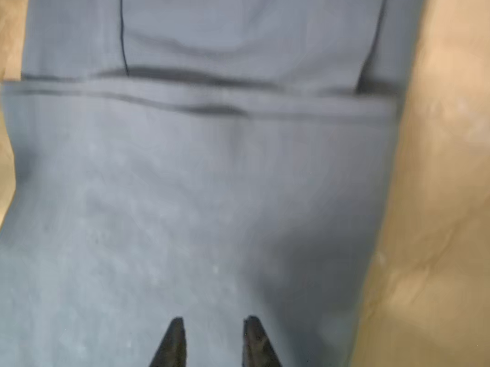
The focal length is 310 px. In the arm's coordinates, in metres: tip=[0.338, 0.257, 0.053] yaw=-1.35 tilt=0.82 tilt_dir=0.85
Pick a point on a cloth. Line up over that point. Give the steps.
Cloth: at (202, 162)
Where the gripper would land: (255, 313)
Error right in the image ~ -0.014 m
Error up in the image ~ 0.055 m
Image right, in the arm's axes = (cos(yaw), sin(yaw)) = (cos(-1.35), sin(-1.35)) = (0.219, -0.976)
Image up, in the arm's axes = (-sin(yaw), cos(yaw)) = (0.976, 0.219)
Move = error right * image right + error up * image up = -0.014 * (0.219, -0.976) + 0.055 * (0.976, 0.219) = (0.051, 0.026) m
New position = tip + move = (0.338, 0.257) + (0.051, 0.026) = (0.389, 0.283) m
Length of the move = sqrt(0.051**2 + 0.026**2) = 0.057 m
Lined up before moving (within 0.02 m)? 0.057 >= 0.02, so no
